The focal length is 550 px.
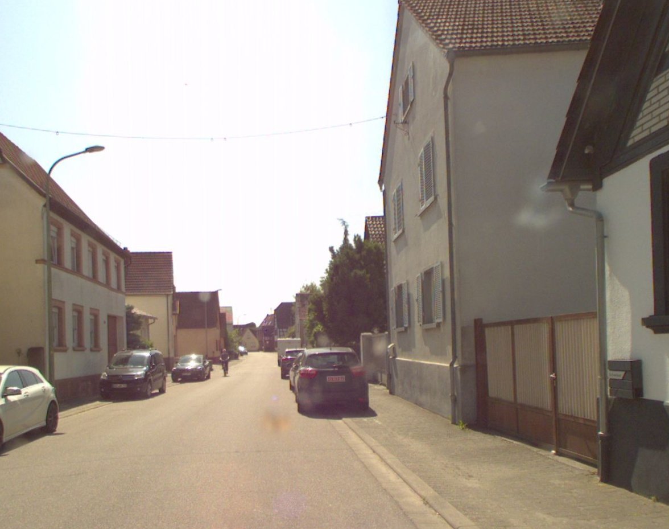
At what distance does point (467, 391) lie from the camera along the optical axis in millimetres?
10282

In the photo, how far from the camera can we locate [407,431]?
32.7ft

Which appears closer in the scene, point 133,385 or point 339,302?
point 133,385

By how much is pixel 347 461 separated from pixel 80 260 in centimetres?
1691

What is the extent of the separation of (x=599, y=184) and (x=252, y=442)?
6006 millimetres

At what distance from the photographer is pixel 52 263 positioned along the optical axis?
17.5 metres

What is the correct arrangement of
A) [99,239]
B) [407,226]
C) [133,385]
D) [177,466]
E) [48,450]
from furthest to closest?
[99,239], [133,385], [407,226], [48,450], [177,466]

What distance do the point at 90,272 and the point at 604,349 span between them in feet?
67.3

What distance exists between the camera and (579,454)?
7071mm

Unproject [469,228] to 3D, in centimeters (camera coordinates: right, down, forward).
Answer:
(240, -61, 1078)

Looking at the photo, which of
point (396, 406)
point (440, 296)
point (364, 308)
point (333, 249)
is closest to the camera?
point (440, 296)

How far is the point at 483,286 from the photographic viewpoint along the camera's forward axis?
10.7m

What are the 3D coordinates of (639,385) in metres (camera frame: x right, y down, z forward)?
(2.90, 1.18, 5.63)

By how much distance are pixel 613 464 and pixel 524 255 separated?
5365 mm

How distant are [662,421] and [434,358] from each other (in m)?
7.15

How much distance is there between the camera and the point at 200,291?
6889 cm

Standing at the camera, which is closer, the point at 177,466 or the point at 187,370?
the point at 177,466

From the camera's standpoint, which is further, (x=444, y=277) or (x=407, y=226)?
(x=407, y=226)

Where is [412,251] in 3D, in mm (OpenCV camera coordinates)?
(1861, -244, 14462)

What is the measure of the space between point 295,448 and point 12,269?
43.7ft

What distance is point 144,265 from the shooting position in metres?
48.3

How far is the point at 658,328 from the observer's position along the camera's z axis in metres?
5.45

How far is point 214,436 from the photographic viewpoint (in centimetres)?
938
